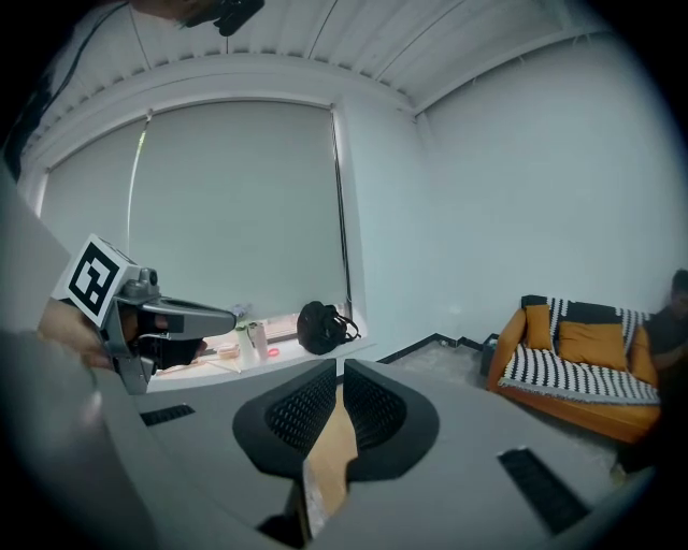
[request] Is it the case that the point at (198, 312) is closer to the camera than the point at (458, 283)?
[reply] yes
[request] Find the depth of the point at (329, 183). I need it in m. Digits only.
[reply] 1.25
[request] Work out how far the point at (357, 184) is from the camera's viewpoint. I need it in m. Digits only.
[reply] 1.10
